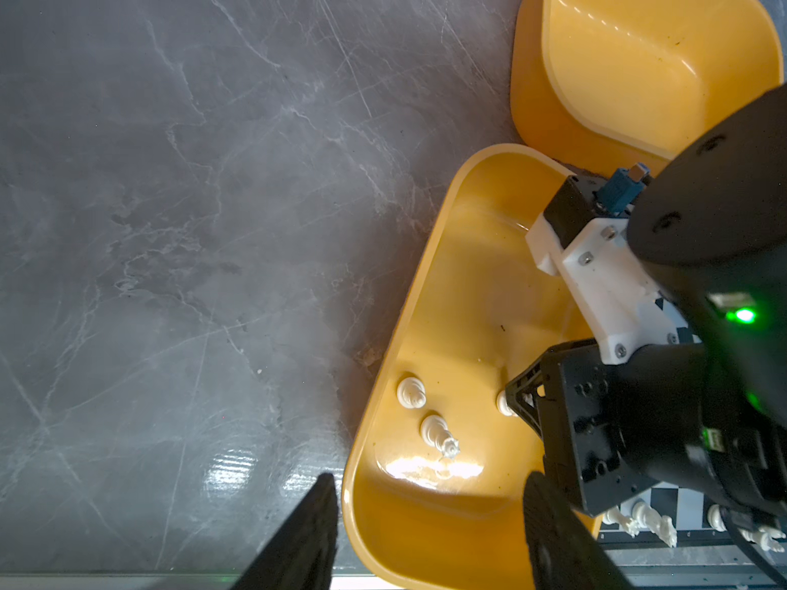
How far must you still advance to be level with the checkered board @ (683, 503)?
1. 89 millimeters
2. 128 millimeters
2
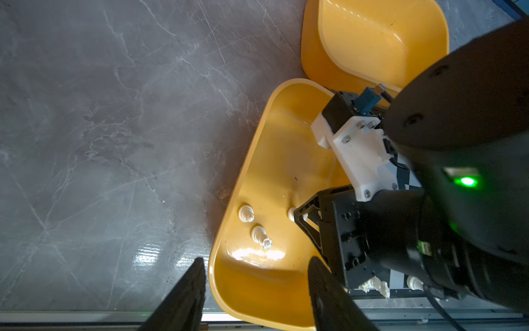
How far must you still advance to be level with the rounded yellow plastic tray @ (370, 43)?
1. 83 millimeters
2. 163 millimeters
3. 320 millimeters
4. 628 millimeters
3
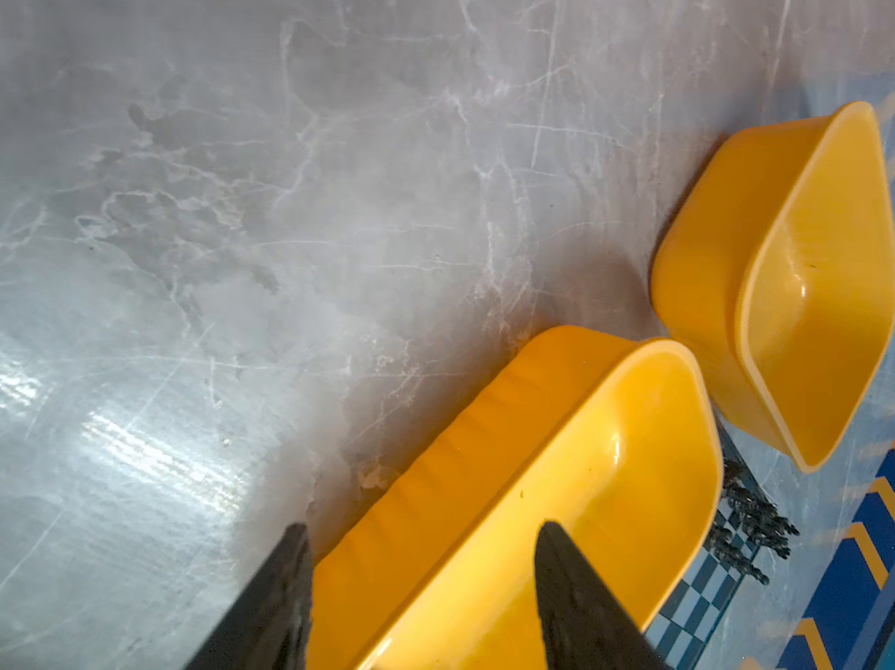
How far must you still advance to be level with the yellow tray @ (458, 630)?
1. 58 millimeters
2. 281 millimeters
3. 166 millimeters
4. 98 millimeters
4
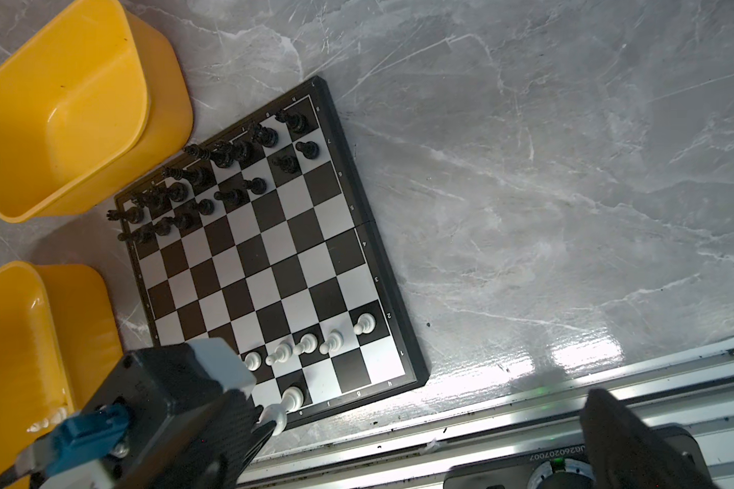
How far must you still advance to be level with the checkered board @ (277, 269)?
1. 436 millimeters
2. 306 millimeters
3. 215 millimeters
3
